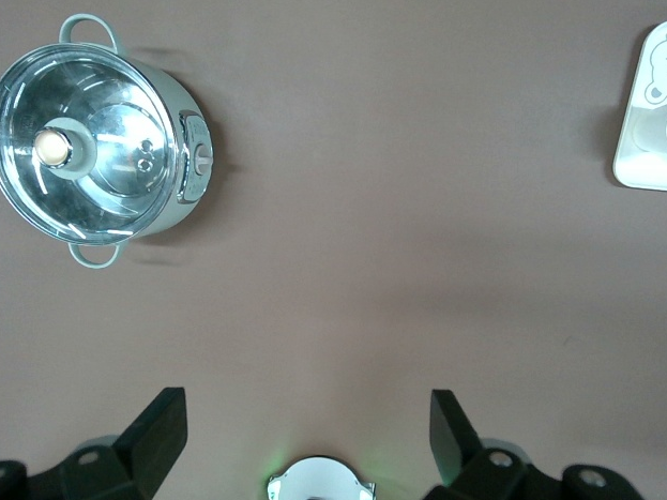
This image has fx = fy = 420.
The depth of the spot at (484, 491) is 9.4 centimetres.
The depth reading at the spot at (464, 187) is 62.0 centimetres.
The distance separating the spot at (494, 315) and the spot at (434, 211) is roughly 19.4 centimetres.
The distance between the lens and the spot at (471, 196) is 62.2 centimetres.
